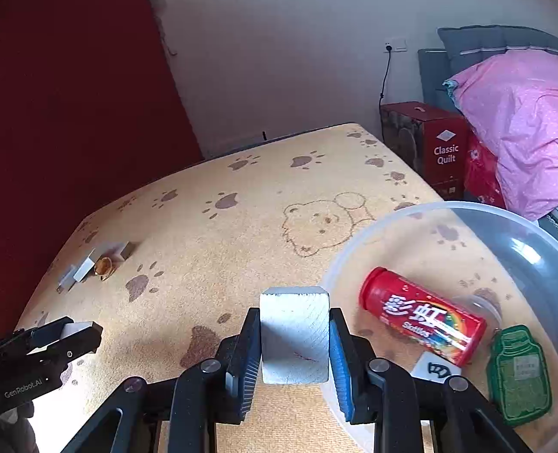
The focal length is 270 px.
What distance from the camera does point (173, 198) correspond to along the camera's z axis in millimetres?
469

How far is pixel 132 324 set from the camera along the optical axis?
24.2 cm

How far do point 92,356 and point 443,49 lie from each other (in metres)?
1.964

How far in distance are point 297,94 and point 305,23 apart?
48.3cm

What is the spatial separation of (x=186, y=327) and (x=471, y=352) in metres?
0.226

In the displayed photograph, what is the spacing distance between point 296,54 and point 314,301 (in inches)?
65.48

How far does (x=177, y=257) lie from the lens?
0.314m

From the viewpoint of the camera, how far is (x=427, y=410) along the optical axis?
5.7 centimetres

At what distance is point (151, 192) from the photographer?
0.546 metres

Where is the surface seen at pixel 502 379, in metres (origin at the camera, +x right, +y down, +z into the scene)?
(0.126, 0.085, 0.091)

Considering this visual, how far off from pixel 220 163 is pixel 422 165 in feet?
3.445

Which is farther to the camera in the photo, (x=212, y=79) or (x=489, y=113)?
(x=212, y=79)

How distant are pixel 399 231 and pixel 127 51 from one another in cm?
144.5

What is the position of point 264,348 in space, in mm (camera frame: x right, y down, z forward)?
(-7, 52, 106)

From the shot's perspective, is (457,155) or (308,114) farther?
(308,114)

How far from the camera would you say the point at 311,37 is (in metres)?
1.304

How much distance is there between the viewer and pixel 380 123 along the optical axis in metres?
1.554

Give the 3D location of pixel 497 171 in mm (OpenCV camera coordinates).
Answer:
(940, -267, 853)

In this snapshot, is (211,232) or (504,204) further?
(504,204)

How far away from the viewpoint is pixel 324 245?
25.9 centimetres

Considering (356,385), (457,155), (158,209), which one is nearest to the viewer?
(356,385)

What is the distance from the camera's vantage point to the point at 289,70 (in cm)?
143.0

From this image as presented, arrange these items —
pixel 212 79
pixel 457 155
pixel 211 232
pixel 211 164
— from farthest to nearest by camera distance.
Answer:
pixel 212 79 → pixel 457 155 → pixel 211 164 → pixel 211 232
